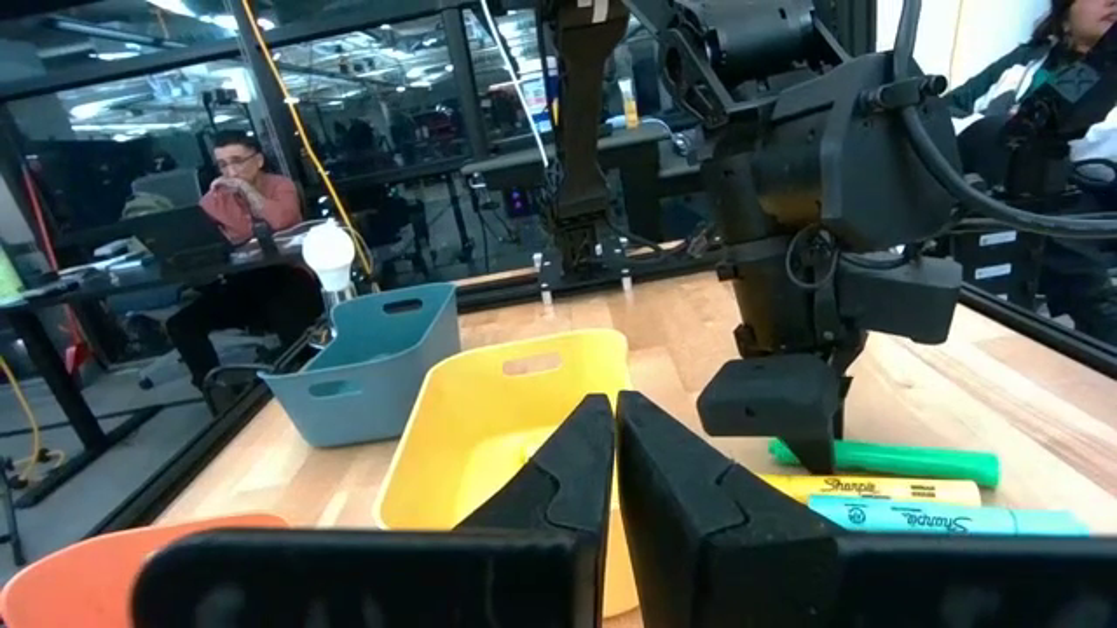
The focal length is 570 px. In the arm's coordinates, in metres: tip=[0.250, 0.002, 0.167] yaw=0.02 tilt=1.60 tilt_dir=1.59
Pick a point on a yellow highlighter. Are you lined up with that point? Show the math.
Yellow highlighter: pixel (897, 489)
Where the gripper would land if lowered straight down: below the image
Error right in the image ≈ 0.148 m
Error up in the image ≈ 0.168 m
Image right, in the arm's axes = (cos(yaw), sin(yaw)) = (cos(0.02), sin(0.02)) = (1.000, 0.020)
Image up, in the arm's axes = (-sin(yaw), cos(yaw)) = (-0.020, 1.000)
Move = error right · image right + error up · image up = 0.148 · (1.000, 0.020) + 0.168 · (-0.020, 1.000) = (0.145, 0.171) m
Target = tip + move = (0.250, 0.002) + (0.145, 0.171) = (0.395, 0.173) m
Length of the move = √(0.145² + 0.171²) = 0.224 m
Lined up (within 0.02 m)? 0.224 ≥ 0.02, so no
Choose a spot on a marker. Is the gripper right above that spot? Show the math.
Marker: pixel (866, 515)
Where the gripper would land if lowered straight down: below the image
Error right in the image ≈ 0.125 m
Error up in the image ≈ 0.156 m
Image right, in the arm's axes = (cos(yaw), sin(yaw)) = (cos(0.02), sin(0.02)) = (1.000, 0.020)
Image up, in the arm's axes = (-sin(yaw), cos(yaw)) = (-0.020, 1.000)
Move = error right · image right + error up · image up = 0.125 · (1.000, 0.020) + 0.156 · (-0.020, 1.000) = (0.122, 0.159) m
Target = tip + move = (0.250, 0.002) + (0.122, 0.159) = (0.372, 0.161) m
Length of the move = √(0.122² + 0.159²) = 0.200 m
Lined up (within 0.02 m)? 0.200 ≥ 0.02, so no
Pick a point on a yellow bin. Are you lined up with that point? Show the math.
Yellow bin: pixel (501, 391)
Where the gripper would land if lowered straight down: below the image
Error right in the image ≈ -0.083 m
Error up in the image ≈ 0.300 m
Image right, in the arm's axes = (cos(yaw), sin(yaw)) = (cos(0.02), sin(0.02)) = (1.000, 0.020)
Image up, in the arm's axes = (-sin(yaw), cos(yaw)) = (-0.020, 1.000)
Move = error right · image right + error up · image up = -0.083 · (1.000, 0.020) + 0.300 · (-0.020, 1.000) = (-0.089, 0.298) m
Target = tip + move = (0.250, 0.002) + (-0.089, 0.298) = (0.161, 0.300) m
Length of the move = √((-0.089)² + 0.298²) = 0.311 m
Lined up (within 0.02 m)? 0.311 ≥ 0.02, so no
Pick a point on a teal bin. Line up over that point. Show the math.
Teal bin: pixel (346, 398)
Where the gripper would land if lowered straight down: below the image
Error right in the image ≈ -0.214 m
Error up in the image ≈ 0.318 m
Image right, in the arm's axes = (cos(yaw), sin(yaw)) = (cos(0.02), sin(0.02)) = (1.000, 0.020)
Image up, in the arm's axes = (-sin(yaw), cos(yaw)) = (-0.020, 1.000)
Move = error right · image right + error up · image up = -0.214 · (1.000, 0.020) + 0.318 · (-0.020, 1.000) = (-0.220, 0.314) m
Target = tip + move = (0.250, 0.002) + (-0.220, 0.314) = (0.030, 0.316) m
Length of the move = √((-0.220)² + 0.314²) = 0.383 m
Already lined up (within 0.02 m)? 0.383 ≥ 0.02, so no
